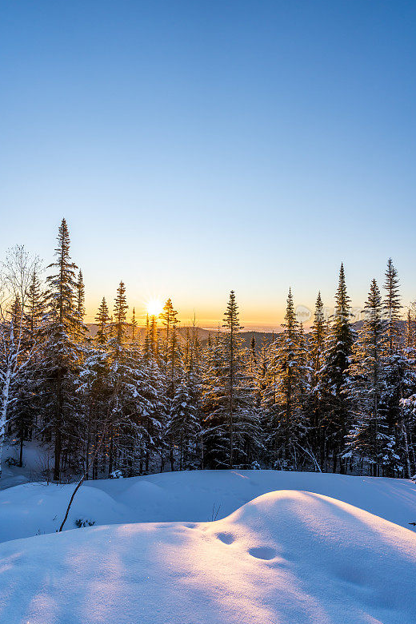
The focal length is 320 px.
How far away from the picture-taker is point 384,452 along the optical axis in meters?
22.4

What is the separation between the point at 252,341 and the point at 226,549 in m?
68.4

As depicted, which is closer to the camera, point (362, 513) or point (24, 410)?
point (362, 513)

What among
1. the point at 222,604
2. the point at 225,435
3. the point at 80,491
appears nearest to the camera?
the point at 222,604

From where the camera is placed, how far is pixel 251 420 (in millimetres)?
24959

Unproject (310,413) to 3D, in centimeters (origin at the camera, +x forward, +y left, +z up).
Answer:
(3135, -992, -995)

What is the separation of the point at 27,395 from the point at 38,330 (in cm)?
934

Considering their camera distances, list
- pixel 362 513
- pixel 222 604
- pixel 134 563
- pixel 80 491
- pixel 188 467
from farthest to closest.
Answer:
pixel 188 467 > pixel 80 491 > pixel 362 513 > pixel 134 563 > pixel 222 604

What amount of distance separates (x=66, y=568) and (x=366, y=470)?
125ft

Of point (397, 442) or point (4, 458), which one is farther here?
point (4, 458)

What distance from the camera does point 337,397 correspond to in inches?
1052

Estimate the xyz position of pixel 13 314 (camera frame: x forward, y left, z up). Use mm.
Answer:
(17165, 10351, -163)

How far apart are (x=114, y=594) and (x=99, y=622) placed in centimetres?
46

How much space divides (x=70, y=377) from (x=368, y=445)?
67.8 feet

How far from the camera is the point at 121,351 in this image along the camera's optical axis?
24.8m

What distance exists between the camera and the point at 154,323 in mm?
52307

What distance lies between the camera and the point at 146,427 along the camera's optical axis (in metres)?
28.9

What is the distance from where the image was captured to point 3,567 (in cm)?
417

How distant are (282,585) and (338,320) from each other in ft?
86.6

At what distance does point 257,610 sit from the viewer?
3324 mm

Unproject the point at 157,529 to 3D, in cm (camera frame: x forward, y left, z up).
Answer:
(572, 91, -389)

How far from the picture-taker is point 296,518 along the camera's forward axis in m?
5.43

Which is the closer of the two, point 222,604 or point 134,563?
point 222,604
